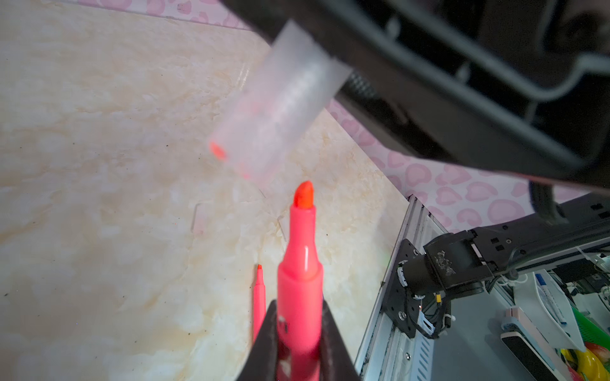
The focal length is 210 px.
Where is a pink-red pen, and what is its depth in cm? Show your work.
Location: (302, 274)
Edge pixels: (277, 280), (322, 281)
Apparent size = sqrt((322 - 277)^2 + (281 - 280)^2) = 45 px
True size: about 1.4 cm
Distance from the camera = focal length * true size / apparent size = 210 * 1.4 / 45 = 6.5 cm
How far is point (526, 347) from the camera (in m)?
0.472
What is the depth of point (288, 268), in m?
0.065
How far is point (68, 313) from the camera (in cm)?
18.6
